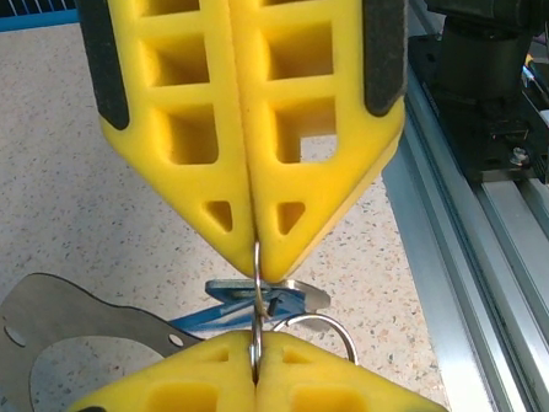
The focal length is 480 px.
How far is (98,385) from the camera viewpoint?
25.3 cm

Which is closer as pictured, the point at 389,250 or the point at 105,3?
the point at 105,3

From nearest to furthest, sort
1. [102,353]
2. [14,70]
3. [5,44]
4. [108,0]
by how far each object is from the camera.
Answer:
[108,0] → [102,353] → [14,70] → [5,44]

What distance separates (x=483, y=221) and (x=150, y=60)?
28.2 cm

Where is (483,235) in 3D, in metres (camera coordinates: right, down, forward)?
(0.129, 0.018, 0.302)

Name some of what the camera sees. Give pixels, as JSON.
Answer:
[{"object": "blue key", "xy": [215, 316]}, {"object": "keyring", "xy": [259, 306]}]

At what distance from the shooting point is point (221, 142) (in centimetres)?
7.6

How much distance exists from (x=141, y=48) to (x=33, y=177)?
352 millimetres

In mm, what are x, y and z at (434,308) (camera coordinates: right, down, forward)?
(89, 57, 275)

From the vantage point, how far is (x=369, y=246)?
11.91 inches

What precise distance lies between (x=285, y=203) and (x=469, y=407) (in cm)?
20.3

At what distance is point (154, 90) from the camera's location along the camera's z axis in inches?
2.96

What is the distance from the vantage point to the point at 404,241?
311 millimetres

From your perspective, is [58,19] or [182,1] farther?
[58,19]

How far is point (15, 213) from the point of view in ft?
1.148

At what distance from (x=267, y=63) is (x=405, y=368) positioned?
214 mm

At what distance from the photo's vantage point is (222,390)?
71mm

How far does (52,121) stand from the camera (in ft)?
1.426
